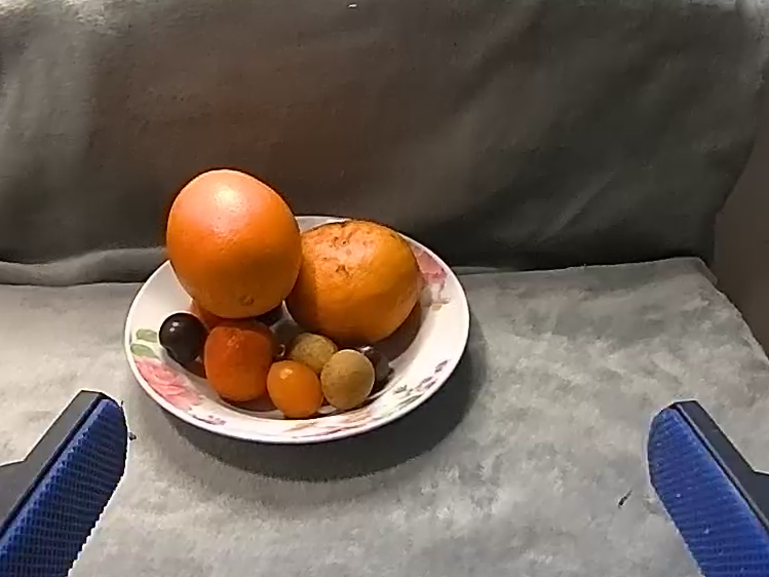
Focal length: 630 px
The tiny orange fruit at <237, 354> and the tangerine at <232, 234> sit about 5.7 cm from each other.
The tangerine at <232, 234> has a width of 6.2 cm.
